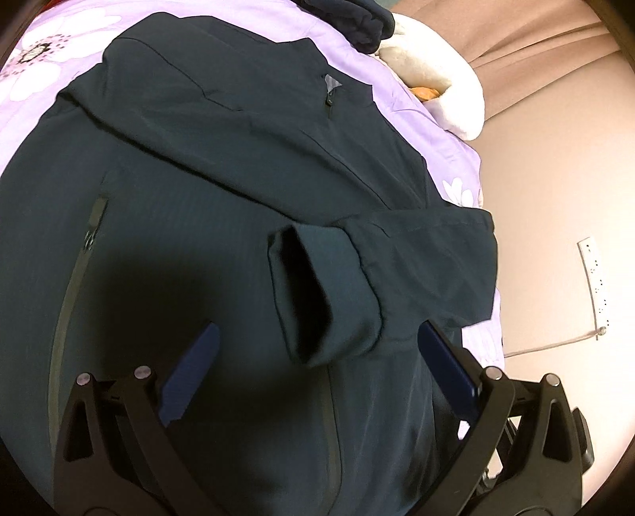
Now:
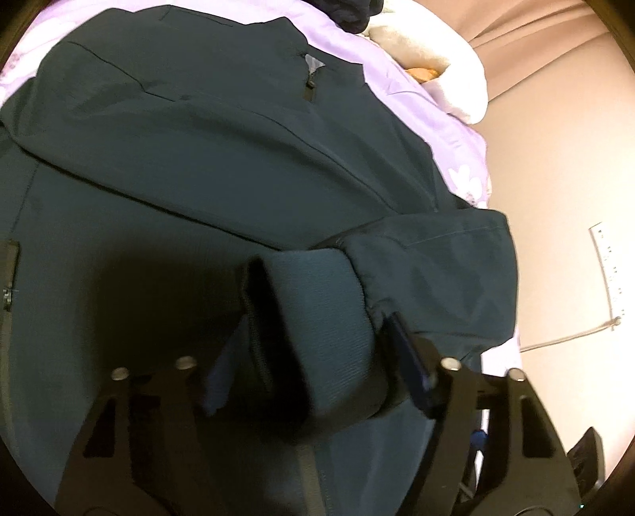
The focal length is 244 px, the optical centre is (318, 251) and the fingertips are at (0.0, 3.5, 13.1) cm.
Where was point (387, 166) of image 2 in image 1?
[387, 173]
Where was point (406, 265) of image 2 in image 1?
[389, 246]
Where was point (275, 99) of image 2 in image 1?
[304, 114]
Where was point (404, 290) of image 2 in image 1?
[387, 264]
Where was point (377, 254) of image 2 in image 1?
[367, 235]
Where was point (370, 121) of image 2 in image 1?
[375, 136]
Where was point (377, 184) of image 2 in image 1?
[379, 186]
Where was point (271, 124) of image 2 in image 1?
[301, 135]
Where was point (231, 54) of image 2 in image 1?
[269, 72]
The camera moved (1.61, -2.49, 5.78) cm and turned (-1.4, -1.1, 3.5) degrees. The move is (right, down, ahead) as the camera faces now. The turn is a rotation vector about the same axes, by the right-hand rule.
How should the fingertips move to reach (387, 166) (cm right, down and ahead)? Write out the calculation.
Same point in image 1: (387, 173)
Lens distortion: small
Corrected for the turn = (387, 173) rotated by (1.4, 1.1, -3.5) degrees = (388, 162)
Parallax in y = 162 - 166 = -4 px, too small to triangulate
Depth by eye ≈ 21.9 cm
Right of the camera ≈ 6.7 cm
Down from the camera ≈ -8.3 cm
Offset = (right, down, depth) - fingertips = (6.7, -8.3, 21.9) - (0.0, 3.5, 13.1) = (6.7, -11.8, 8.8) cm
Is that point where the fingertips would close? no
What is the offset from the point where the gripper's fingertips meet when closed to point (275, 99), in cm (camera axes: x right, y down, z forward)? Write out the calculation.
Same point in image 1: (304, 114)
Lens distortion: too large to triangulate
Depth by eye ≈ 18.2 cm
Right of the camera ≈ -3.8 cm
Down from the camera ≈ -13.4 cm
Offset = (right, down, depth) - fingertips = (-3.8, -13.4, 18.2) - (0.0, 3.5, 13.1) = (-3.8, -16.9, 5.1) cm
Is that point where the fingertips would close? no
